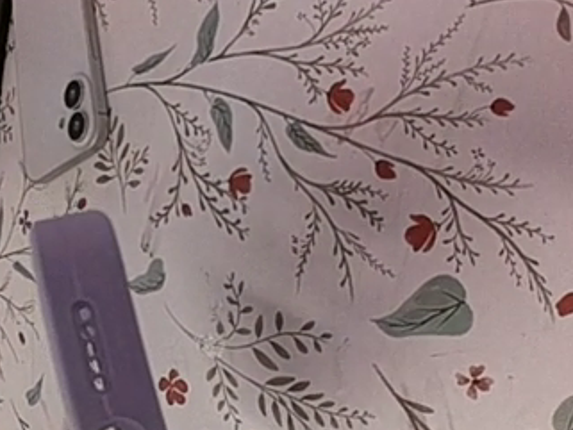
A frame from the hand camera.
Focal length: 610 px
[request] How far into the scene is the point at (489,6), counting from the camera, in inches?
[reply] ~7.1 inches
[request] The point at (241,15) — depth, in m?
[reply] ~0.239 metres
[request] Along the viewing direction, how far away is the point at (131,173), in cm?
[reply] ~27.4 centimetres
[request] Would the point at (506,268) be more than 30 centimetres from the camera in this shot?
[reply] no
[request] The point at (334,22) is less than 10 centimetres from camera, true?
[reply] no
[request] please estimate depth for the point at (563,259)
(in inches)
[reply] ~6.5 inches
